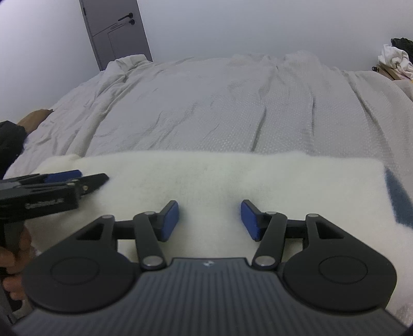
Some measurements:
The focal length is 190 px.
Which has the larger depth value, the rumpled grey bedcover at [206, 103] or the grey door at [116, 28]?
The grey door
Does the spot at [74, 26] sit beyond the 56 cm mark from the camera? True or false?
True
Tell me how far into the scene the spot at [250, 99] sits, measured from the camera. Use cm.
Roughly 35.7 cm
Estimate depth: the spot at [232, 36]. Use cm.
Roughly 101.4 cm
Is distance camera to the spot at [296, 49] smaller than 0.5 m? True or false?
False
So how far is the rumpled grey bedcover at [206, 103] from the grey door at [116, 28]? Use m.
Roughly 1.663 m
